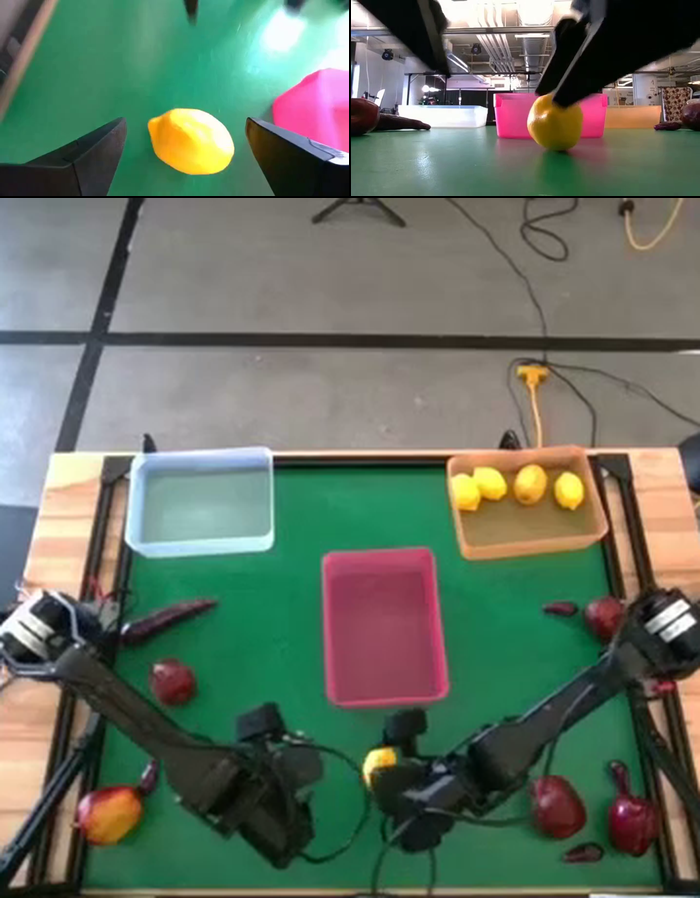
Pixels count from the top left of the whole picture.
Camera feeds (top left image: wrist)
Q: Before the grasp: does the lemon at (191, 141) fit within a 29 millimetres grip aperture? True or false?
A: false
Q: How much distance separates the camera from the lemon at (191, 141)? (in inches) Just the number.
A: 4.6
